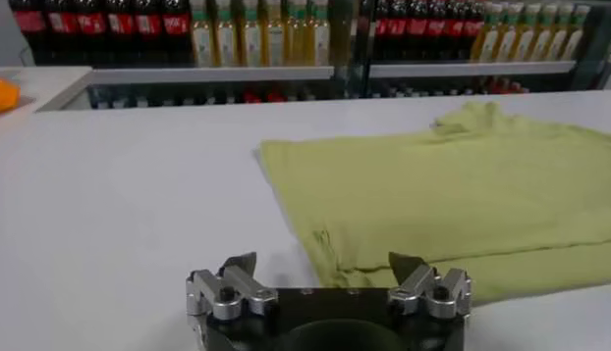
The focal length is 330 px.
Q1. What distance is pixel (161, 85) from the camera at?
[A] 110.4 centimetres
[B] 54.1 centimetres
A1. A

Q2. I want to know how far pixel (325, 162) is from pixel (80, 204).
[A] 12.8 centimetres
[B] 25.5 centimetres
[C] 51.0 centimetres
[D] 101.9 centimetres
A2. B

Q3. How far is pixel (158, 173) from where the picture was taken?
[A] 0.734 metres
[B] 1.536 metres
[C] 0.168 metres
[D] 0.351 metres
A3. D

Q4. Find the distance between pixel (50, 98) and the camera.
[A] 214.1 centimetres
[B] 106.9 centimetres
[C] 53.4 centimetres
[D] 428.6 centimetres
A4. C

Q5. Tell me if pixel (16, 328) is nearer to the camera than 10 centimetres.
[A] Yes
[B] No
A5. B

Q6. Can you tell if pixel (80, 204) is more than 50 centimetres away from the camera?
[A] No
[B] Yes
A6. A

